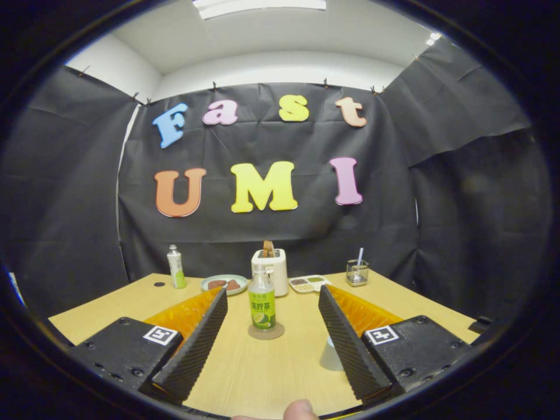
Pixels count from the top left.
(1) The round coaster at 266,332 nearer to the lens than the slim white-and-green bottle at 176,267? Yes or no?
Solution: yes
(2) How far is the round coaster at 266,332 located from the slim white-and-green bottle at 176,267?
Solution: The distance is about 49.9 cm.
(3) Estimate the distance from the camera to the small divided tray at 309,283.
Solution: About 70.3 cm.
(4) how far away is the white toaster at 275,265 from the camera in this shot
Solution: 61.1 cm.
